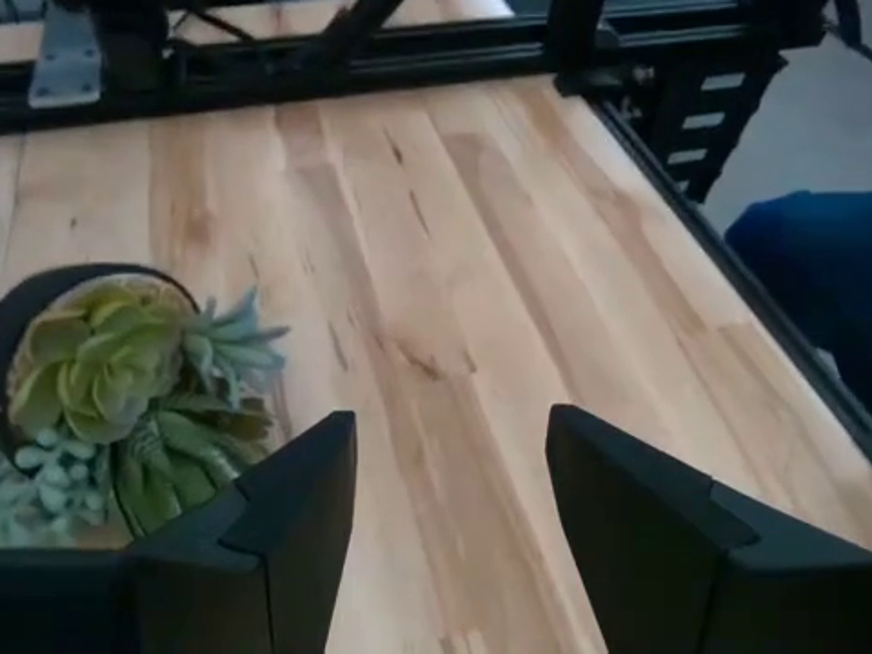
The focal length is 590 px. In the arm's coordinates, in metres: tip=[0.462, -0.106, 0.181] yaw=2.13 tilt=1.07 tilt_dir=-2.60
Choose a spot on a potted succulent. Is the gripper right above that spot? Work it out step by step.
Potted succulent: pixel (120, 371)
Going straight down, the gripper lands: below the image
Error right in the image: about -0.122 m
Error up in the image: about 0.086 m
Image right, in the arm's axes = (cos(yaw), sin(yaw)) = (cos(2.13), sin(2.13)) = (-0.531, 0.848)
Image up, in the arm's axes = (-sin(yaw), cos(yaw)) = (-0.848, -0.531)
Move = error right * image right + error up * image up = -0.122 * (-0.531, 0.848) + 0.086 * (-0.848, -0.531) = (-0.008, -0.149) m
Target = tip + move = (0.462, -0.106) + (-0.008, -0.149) = (0.454, -0.255) m
Length of the move = sqrt((-0.008)^2 + (-0.149)^2) = 0.149 m
Lined up (within 0.02 m)? 0.149 >= 0.02, so no
